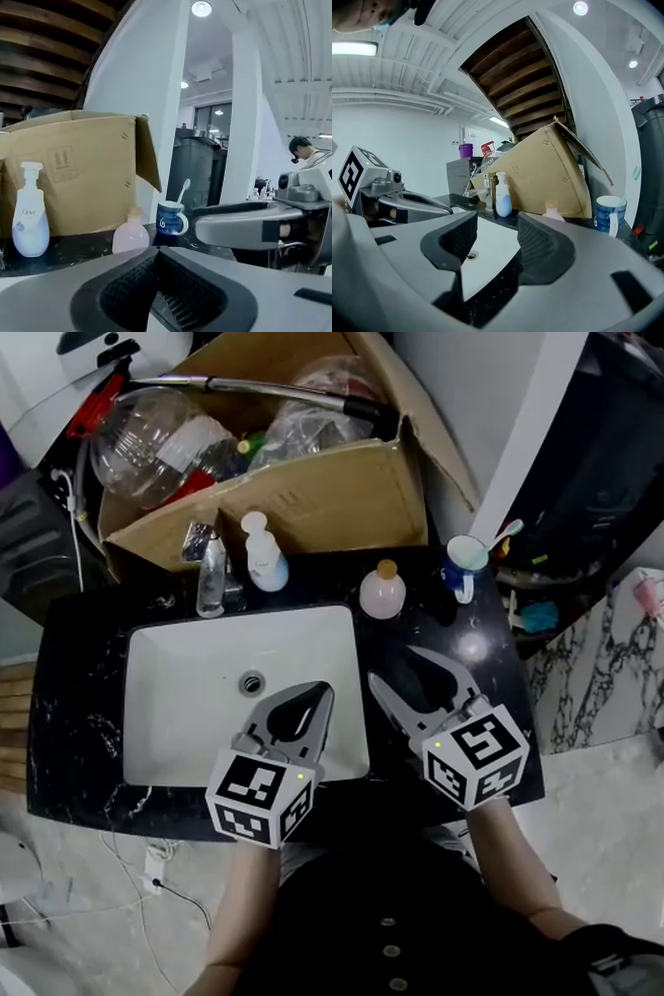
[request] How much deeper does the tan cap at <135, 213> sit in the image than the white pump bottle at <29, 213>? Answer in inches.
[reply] 4.0 in
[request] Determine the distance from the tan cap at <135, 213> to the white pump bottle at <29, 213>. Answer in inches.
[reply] 7.6 in
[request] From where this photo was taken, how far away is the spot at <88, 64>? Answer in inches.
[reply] 57.4 in
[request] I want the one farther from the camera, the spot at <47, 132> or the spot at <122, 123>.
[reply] the spot at <122, 123>
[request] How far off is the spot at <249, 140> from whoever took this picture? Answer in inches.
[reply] 49.2 in
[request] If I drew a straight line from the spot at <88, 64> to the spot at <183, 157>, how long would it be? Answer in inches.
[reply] 62.0 in
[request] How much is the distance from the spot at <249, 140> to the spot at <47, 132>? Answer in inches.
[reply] 55.2 in
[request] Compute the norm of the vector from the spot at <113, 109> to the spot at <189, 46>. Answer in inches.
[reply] 81.1 in
